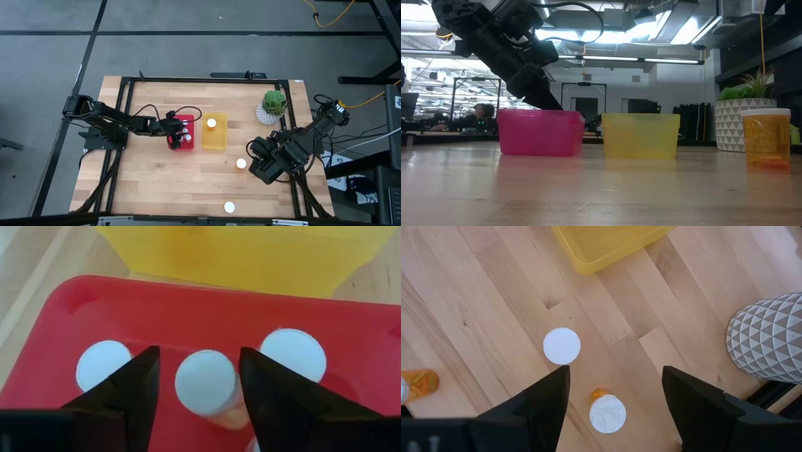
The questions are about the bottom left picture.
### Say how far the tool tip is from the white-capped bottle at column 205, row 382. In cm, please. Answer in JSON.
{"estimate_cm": 0.9}

